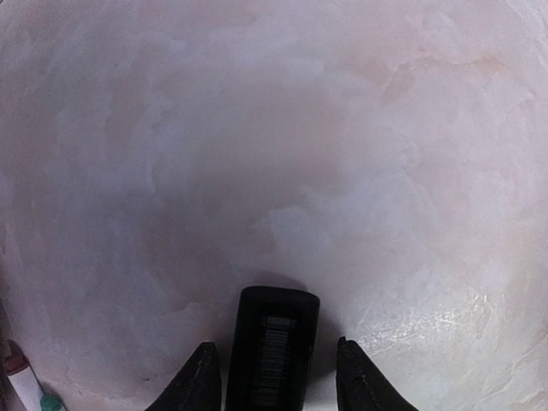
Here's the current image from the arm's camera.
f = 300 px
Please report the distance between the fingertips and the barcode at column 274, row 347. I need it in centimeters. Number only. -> 1.1
